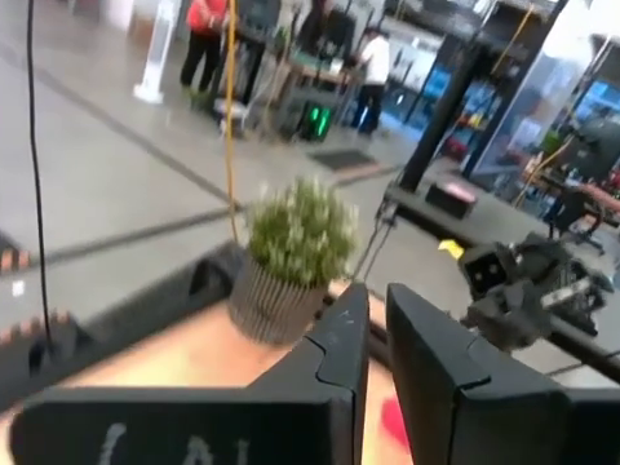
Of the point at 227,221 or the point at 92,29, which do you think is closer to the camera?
the point at 227,221

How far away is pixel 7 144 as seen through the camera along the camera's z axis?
102.18 inches

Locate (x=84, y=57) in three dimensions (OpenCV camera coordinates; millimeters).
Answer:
(-2468, -1925, 4742)

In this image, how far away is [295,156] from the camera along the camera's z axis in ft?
14.341

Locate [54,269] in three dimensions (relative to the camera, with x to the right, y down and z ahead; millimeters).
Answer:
(-1073, 156, 1824)

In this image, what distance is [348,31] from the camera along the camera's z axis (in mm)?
4611

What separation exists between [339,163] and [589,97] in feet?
8.991

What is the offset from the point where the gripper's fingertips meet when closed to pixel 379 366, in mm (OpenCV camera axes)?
(95, 196, 559)

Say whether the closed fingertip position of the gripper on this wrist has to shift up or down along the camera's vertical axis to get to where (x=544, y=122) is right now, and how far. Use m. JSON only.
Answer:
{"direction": "up", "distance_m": 0.340}

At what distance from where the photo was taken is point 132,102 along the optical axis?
13.219 feet

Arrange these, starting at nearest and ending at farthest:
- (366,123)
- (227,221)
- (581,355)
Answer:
(581,355), (227,221), (366,123)

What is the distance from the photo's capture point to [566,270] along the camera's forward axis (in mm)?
429

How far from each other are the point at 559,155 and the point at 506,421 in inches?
158.89

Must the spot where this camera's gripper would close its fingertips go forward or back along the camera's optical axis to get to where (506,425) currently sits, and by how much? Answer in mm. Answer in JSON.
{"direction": "back", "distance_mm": 64}

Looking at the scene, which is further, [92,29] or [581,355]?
[92,29]

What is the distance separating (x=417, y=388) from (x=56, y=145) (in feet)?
10.588

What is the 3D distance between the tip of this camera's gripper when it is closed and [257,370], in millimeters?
498

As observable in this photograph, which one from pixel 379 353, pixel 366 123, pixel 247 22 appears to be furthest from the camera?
pixel 366 123

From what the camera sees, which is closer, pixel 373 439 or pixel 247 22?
pixel 373 439

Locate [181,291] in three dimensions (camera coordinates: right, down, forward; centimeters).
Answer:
(-19.8, 9.1, 66.2)

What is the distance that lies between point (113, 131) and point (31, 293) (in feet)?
6.518

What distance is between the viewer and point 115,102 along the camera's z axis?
151.40 inches

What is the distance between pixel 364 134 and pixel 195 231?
3313 mm

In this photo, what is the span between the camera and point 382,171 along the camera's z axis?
476.7cm

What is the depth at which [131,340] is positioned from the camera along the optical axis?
0.524 m

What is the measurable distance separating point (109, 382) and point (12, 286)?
1.507 metres

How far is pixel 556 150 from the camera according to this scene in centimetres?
343.9
